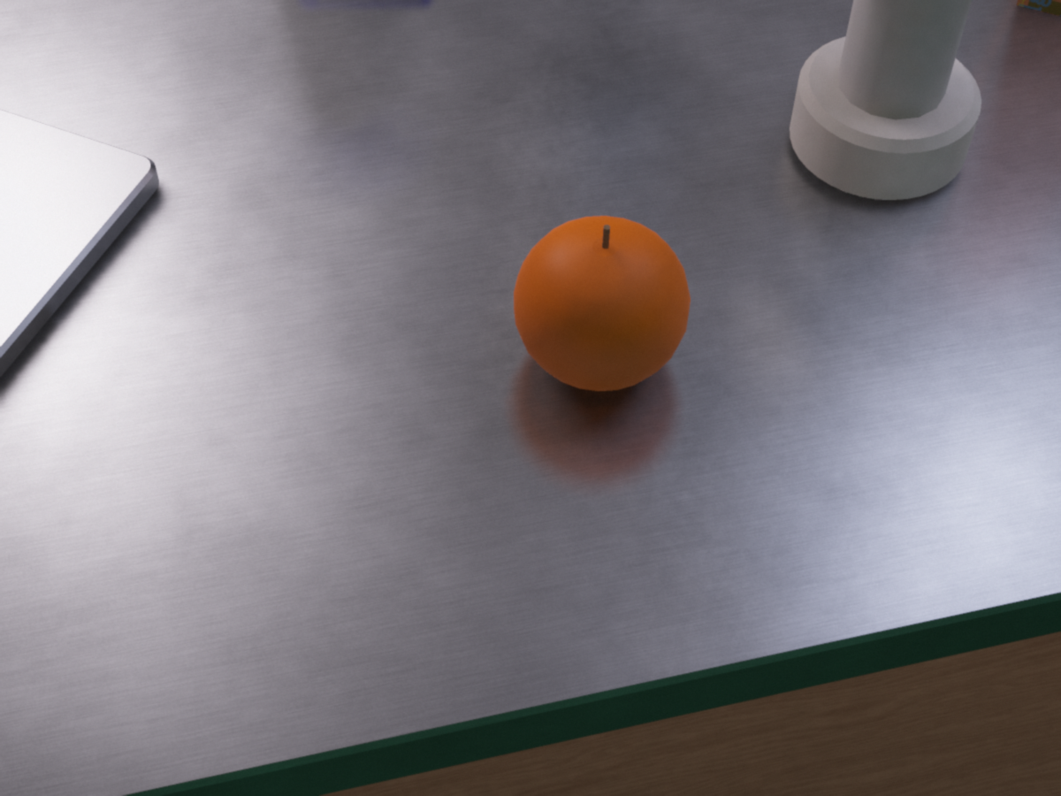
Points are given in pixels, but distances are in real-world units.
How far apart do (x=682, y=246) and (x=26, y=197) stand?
10.89 inches

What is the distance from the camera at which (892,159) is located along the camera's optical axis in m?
0.646

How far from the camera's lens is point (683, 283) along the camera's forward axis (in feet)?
1.892

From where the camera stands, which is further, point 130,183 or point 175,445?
point 130,183

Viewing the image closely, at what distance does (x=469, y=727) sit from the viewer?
0.516 m

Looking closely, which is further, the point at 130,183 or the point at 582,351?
the point at 130,183

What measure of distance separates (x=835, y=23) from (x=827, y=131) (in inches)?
4.60

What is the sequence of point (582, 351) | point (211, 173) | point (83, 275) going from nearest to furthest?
point (582, 351) < point (83, 275) < point (211, 173)

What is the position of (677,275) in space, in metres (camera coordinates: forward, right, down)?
(0.573, 0.055, -0.045)

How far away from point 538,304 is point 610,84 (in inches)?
7.43

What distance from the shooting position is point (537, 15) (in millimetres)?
746

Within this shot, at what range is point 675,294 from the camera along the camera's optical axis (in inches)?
22.42

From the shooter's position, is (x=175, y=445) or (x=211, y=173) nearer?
(x=175, y=445)

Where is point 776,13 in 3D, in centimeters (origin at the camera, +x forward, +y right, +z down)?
(74.9, 12.0, -18.7)

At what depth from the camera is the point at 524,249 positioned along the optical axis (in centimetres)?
64.9

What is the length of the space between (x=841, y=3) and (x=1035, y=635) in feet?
1.108

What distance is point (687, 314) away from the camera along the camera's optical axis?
57.9 centimetres

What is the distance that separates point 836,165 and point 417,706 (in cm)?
30.0

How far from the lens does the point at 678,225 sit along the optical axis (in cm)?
65.9

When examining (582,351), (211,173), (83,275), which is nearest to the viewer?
(582,351)

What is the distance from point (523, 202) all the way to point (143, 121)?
0.179 metres

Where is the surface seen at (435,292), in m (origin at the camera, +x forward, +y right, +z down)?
(0.634, -0.039, -0.043)

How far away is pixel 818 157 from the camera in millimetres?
666
